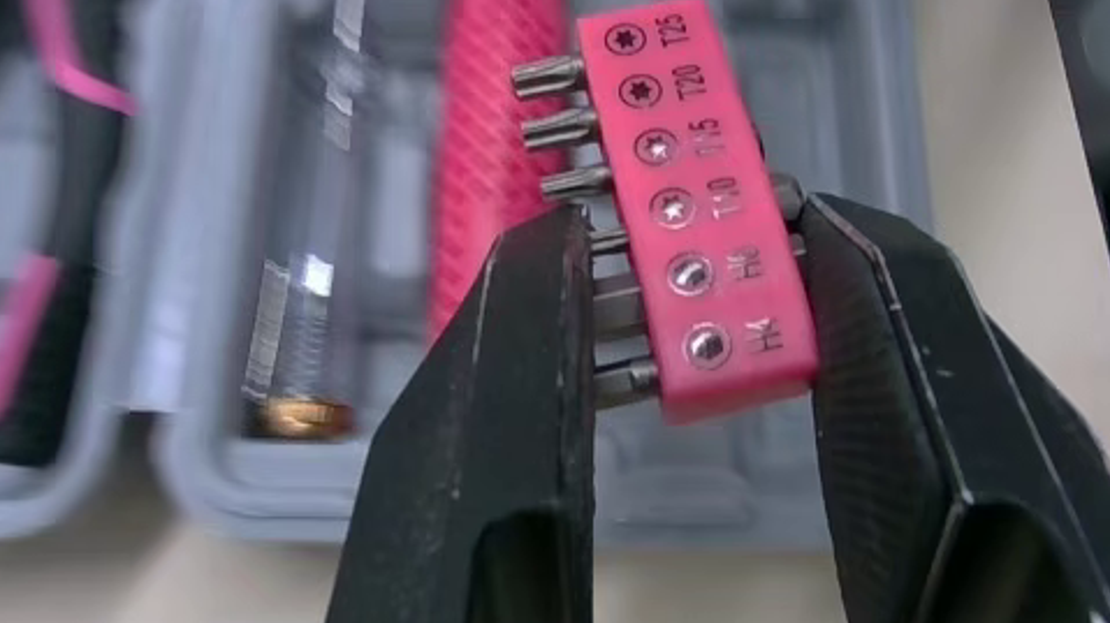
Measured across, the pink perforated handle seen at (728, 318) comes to 1.6 cm.
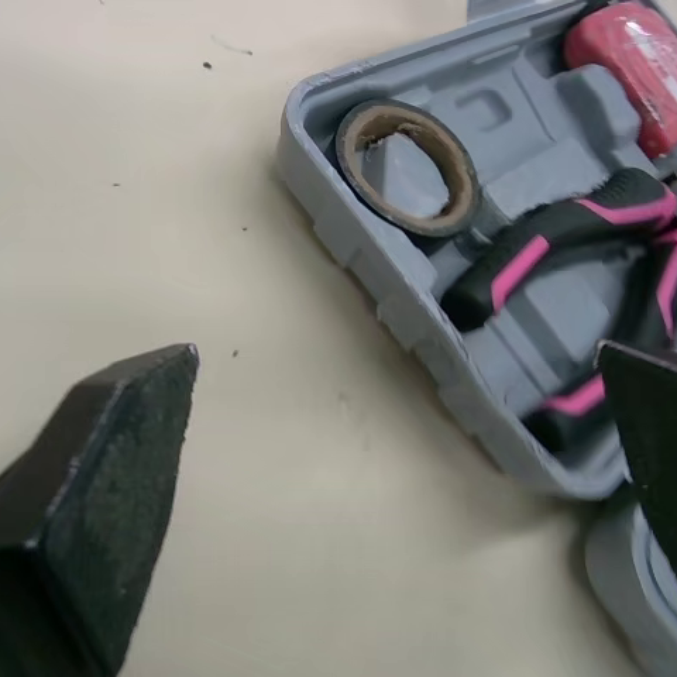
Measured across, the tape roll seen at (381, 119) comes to 4.4 cm.
